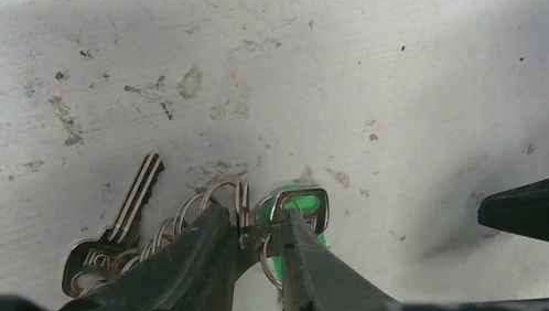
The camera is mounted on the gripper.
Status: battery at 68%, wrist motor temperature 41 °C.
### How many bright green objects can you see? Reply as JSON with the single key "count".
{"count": 1}

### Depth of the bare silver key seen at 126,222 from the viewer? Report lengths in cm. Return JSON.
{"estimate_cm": 15.3}

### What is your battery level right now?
My battery is at 68%.

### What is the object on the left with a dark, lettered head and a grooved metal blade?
A key

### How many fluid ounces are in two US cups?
Two US cups hold 16 US fluid ounces.

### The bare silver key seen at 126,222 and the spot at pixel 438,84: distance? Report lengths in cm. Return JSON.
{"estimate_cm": 13.2}

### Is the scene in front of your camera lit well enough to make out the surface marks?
Yes, the light is soft and even enough to show the scuffs and specks on the pale surface.

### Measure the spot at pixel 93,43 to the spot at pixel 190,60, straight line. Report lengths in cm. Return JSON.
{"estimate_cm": 2.9}

